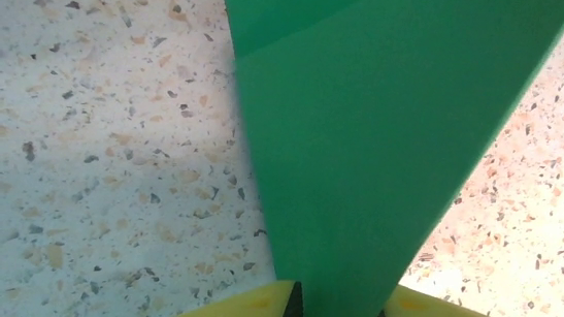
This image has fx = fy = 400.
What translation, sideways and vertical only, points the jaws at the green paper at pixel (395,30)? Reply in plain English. Adjust 0.011 m to the right and 0.059 m up.
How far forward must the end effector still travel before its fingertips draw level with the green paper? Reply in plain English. 0.012 m more.
